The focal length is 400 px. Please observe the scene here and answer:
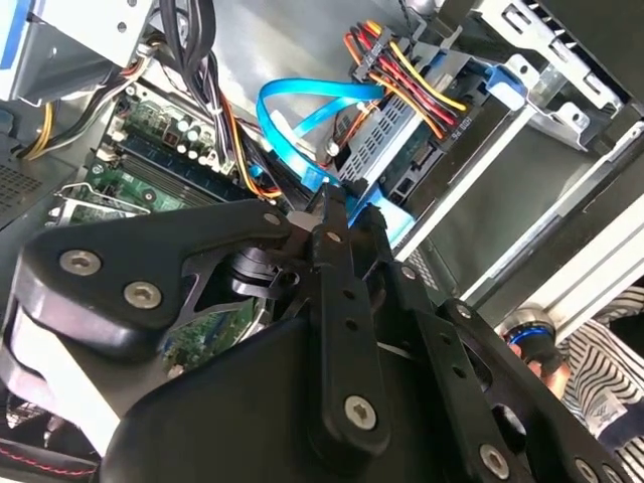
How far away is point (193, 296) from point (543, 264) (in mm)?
178

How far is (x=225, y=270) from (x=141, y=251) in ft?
0.093

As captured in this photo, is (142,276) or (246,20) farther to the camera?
(246,20)

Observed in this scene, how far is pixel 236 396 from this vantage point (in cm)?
6.4

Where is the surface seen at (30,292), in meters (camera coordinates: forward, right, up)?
(0.065, -0.047, -0.009)

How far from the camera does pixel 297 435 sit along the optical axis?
62mm

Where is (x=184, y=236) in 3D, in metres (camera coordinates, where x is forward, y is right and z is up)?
(0.088, -0.030, 0.001)

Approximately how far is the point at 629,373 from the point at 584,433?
2.154 feet

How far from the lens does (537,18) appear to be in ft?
0.482

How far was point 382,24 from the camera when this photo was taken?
0.294 m

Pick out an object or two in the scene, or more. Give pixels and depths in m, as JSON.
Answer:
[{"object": "disk", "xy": [397, 166], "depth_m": 0.198}, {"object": "striped sleeve", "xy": [604, 372], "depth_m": 0.613}]

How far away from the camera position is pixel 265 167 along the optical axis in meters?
0.268

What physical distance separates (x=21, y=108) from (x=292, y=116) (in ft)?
0.670

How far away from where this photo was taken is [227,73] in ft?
1.000

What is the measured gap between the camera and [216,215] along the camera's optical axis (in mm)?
100

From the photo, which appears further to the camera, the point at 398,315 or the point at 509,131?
the point at 509,131

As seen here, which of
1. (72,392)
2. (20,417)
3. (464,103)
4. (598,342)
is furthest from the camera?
(598,342)

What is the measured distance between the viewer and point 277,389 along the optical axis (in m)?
0.069
